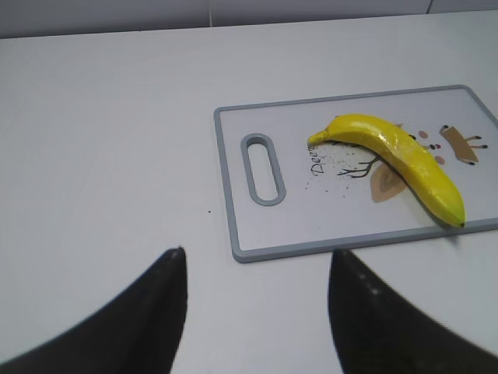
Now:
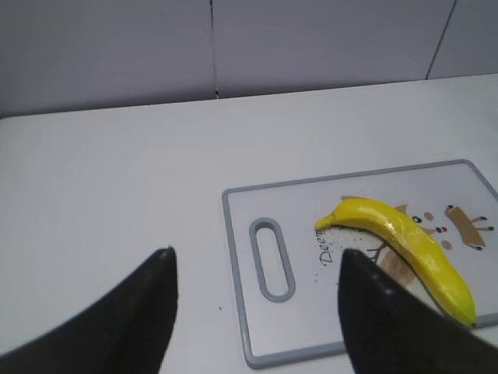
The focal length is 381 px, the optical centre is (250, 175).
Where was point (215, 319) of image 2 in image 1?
[204, 220]
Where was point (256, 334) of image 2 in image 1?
[244, 233]
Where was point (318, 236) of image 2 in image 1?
[310, 150]
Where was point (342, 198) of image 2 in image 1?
[336, 116]
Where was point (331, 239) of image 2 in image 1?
[323, 153]
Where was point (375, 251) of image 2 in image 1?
[367, 164]
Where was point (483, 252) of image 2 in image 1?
[476, 166]
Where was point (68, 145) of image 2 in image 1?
[56, 64]
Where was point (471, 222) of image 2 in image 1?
[466, 140]
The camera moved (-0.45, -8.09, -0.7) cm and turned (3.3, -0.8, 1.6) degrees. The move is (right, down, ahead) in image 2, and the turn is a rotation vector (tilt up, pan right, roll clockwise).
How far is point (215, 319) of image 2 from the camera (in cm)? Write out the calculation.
Same point in image 1: (204, 220)
Lens distortion: small
Corrected for the turn = (204, 220) rotated by (-3.3, 0.8, -1.6) degrees = (211, 244)
Disparity in y = 244 - 319 = -75 px
Pixels from centre = 244 - 175 = 69 px
Depth = (focal length * move down - pixels from centre * move ahead) / disparity = (381 * (-8.09) - 69 * (-0.7)) / (-75) = (-3082.29 - (-48.3)) / (-75) = -3033.99 / (-75) = 40.5 cm
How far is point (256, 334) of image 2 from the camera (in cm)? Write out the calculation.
Same point in image 1: (244, 233)
Lens distortion: small
Corrected for the turn = (244, 233) rotated by (-3.3, 0.8, -1.6) degrees = (251, 256)
Disparity in y = 256 - 334 = -78 px
Pixels from centre = 256 - 175 = 81 px
Depth = (focal length * move down - pixels from centre * move ahead) / disparity = (381 * (-8.09) - 81 * (-0.7)) / (-78) = (-3082.29 - (-56.7)) / (-78) = -3025.59 / (-78) = 38.8 cm
